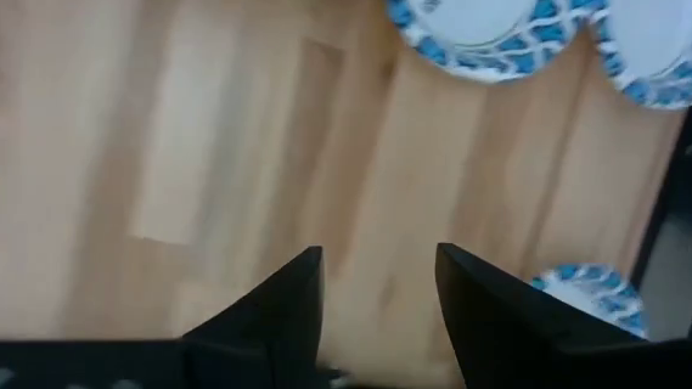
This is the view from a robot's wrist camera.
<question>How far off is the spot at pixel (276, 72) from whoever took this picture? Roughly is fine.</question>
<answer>31 cm</answer>
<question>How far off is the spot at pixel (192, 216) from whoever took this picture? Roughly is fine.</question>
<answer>31 cm</answer>
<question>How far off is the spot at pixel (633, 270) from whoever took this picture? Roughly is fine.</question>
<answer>43 cm</answer>
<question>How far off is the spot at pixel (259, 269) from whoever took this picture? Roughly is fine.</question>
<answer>33 cm</answer>
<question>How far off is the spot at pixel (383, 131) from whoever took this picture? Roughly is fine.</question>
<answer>34 cm</answer>
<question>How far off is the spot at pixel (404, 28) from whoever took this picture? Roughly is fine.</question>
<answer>29 cm</answer>
